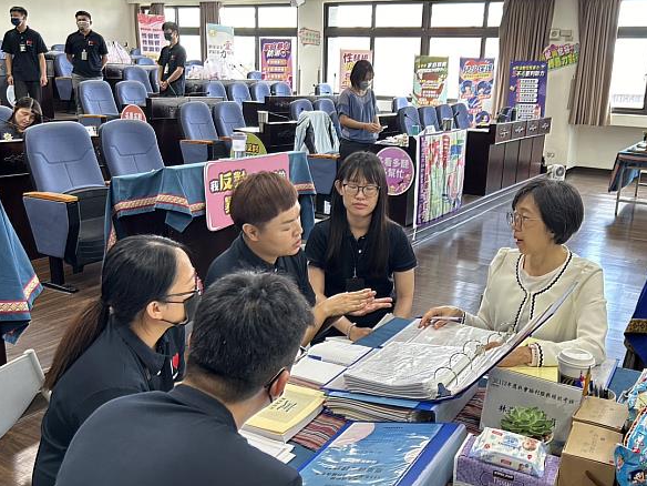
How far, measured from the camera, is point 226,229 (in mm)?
4447

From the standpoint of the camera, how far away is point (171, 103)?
6651 millimetres

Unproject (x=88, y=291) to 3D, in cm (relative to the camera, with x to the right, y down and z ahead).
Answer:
(-155, 32, 417)

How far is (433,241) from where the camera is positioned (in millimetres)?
5768

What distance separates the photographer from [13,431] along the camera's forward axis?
2.59 metres

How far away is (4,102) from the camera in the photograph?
8362 mm

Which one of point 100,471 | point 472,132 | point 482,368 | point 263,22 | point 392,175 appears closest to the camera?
point 100,471

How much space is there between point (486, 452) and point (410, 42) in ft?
39.2

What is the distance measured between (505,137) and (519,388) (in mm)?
6797

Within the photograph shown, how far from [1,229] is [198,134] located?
3.81m

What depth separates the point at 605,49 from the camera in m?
9.66

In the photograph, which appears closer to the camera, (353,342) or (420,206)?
(353,342)

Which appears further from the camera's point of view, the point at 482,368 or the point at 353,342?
the point at 353,342

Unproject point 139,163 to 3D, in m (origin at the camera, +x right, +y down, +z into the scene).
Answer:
(-1.37, -0.59, 4.72)

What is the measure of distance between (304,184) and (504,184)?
4.02 meters

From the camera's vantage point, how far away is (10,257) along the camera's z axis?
271 cm

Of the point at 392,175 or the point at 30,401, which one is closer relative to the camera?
the point at 30,401

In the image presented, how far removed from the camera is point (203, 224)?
167 inches

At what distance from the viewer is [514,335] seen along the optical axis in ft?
4.18

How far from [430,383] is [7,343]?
9.33ft

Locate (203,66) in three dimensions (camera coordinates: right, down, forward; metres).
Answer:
(-2.33, -3.45, 12.26)

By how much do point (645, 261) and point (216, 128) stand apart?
15.1 ft

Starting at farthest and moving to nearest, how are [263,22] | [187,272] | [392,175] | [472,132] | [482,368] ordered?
1. [263,22]
2. [472,132]
3. [392,175]
4. [187,272]
5. [482,368]
